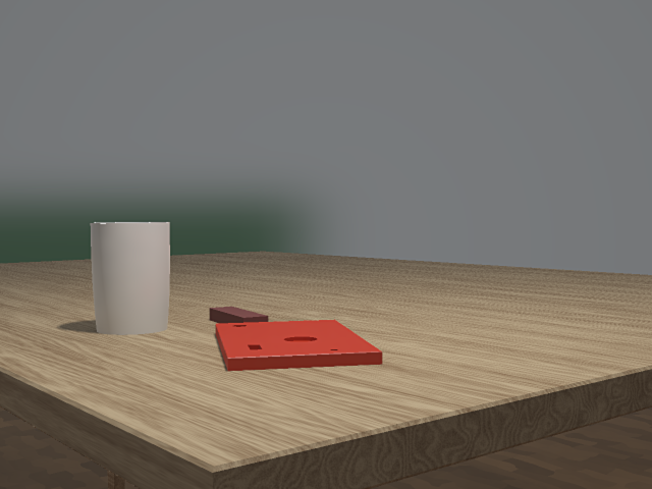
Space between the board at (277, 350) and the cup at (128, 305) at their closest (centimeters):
5.5
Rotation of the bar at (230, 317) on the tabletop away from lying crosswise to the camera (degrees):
62
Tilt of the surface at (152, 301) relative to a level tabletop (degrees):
87
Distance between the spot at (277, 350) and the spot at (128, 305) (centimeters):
20.3
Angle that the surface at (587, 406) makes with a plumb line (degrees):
0
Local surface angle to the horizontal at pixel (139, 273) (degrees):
88
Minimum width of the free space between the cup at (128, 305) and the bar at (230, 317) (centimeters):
5.2
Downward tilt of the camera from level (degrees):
2
